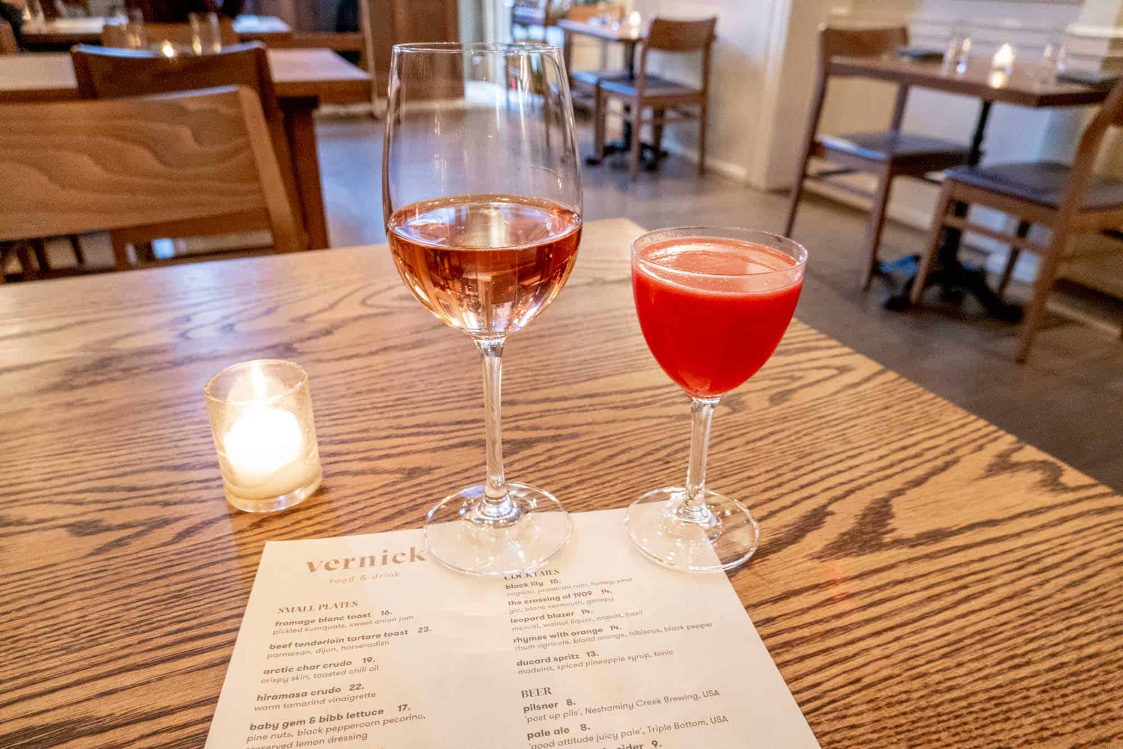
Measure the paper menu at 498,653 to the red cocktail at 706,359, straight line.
~15.3 cm
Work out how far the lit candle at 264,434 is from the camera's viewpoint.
~41.1 cm
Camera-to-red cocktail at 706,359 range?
~39.3 cm
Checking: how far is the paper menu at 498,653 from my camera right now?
~34.4 cm
